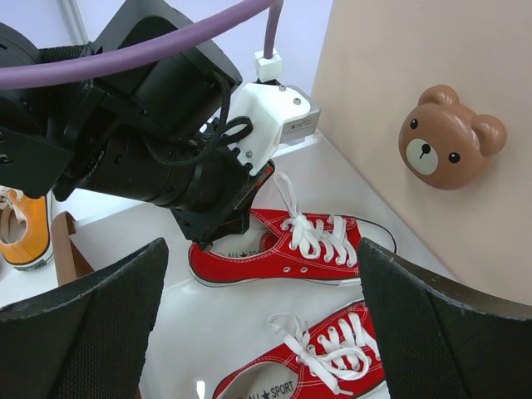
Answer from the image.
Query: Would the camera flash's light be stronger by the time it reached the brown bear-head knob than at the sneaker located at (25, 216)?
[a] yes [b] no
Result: [a]
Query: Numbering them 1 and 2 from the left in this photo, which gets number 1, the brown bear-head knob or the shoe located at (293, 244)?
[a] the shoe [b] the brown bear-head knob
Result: [a]
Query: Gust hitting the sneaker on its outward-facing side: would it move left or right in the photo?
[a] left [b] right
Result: [b]
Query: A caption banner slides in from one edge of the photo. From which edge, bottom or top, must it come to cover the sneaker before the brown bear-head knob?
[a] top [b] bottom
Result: [b]
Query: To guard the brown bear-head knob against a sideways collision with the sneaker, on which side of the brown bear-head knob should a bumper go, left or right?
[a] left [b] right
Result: [a]
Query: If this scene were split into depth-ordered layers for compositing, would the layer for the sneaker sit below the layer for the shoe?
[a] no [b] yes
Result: [b]
